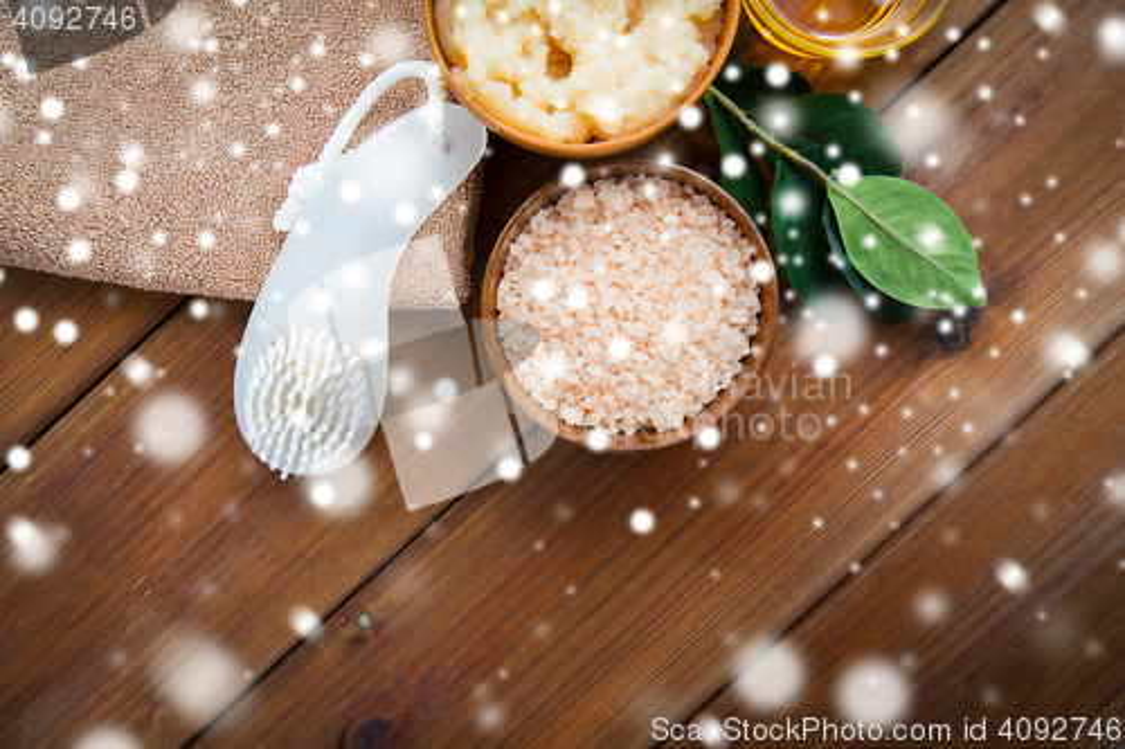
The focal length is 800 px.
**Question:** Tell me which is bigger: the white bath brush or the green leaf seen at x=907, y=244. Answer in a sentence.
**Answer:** The white bath brush wins.

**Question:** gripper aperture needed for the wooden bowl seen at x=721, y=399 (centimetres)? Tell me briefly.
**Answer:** Just about 11 cm.

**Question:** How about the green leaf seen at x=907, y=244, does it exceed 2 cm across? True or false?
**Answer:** true

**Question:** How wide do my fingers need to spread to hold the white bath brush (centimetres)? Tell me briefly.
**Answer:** Approximately 5 cm.

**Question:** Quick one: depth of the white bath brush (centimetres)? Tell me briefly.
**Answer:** 31 cm, roughly.

